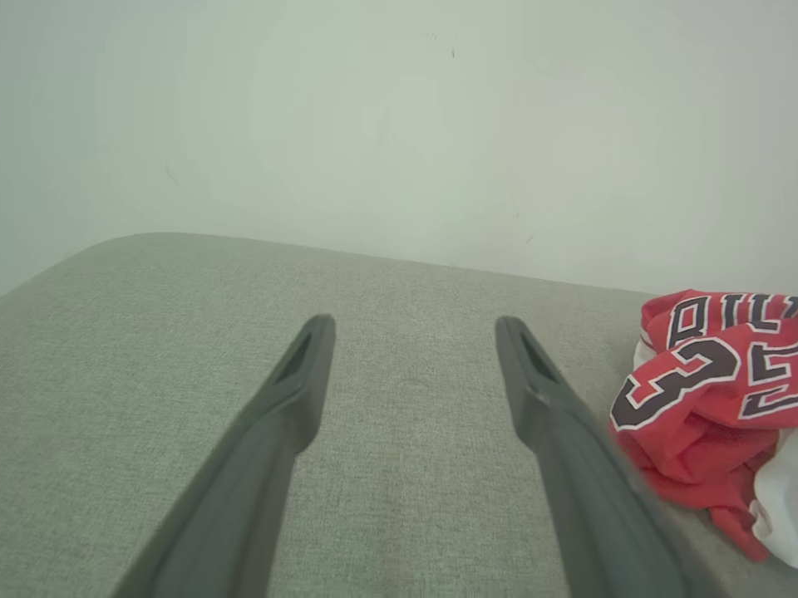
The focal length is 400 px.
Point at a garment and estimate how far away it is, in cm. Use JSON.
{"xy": [770, 416], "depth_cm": 19.8}
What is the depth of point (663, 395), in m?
0.23
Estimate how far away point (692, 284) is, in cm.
70.6
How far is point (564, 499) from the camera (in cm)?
6.9
